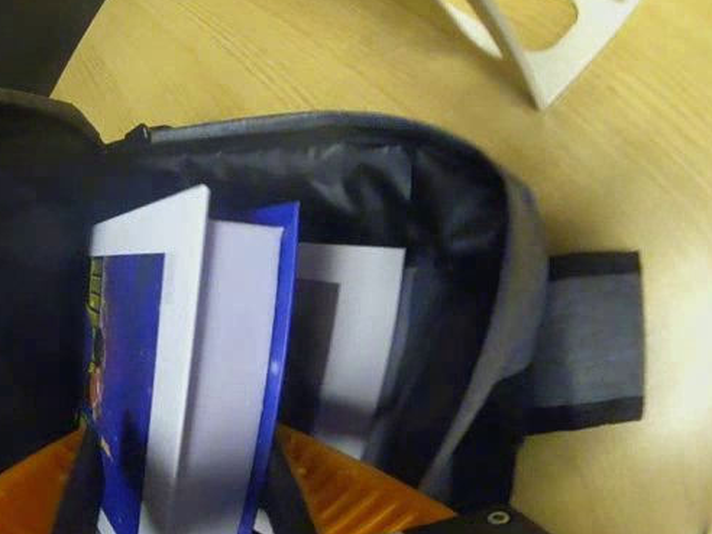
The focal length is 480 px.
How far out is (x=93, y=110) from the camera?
0.41 m

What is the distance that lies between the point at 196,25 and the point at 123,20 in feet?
0.48

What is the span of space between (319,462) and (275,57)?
0.27 metres

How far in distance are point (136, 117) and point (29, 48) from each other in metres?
0.23

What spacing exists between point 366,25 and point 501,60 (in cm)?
9.5

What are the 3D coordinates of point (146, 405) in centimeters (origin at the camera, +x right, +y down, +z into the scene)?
(-5.2, 4.2, 10.7)

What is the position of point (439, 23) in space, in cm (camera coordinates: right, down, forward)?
(5.5, -13.1, 20.2)

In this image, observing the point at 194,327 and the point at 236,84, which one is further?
the point at 236,84

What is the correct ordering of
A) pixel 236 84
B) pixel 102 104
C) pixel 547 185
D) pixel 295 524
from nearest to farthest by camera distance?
1. pixel 295 524
2. pixel 547 185
3. pixel 236 84
4. pixel 102 104

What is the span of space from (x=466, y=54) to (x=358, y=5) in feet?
0.27

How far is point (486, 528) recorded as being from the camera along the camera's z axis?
2.97 inches

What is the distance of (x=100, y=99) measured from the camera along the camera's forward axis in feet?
1.30

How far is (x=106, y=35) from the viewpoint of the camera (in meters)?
0.40

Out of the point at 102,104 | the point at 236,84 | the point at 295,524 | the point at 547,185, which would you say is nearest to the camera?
the point at 295,524

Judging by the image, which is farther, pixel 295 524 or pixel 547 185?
pixel 547 185

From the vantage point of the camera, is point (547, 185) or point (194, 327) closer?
point (194, 327)

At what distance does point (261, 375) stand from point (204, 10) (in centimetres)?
35.1

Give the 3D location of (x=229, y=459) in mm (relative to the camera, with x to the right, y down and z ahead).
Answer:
(-26, 53, 100)

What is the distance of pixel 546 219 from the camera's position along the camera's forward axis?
0.19 m

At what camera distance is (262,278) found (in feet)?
0.33

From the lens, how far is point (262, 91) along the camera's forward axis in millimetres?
278

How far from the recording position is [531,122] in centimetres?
19.2

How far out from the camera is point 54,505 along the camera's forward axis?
7.5 centimetres
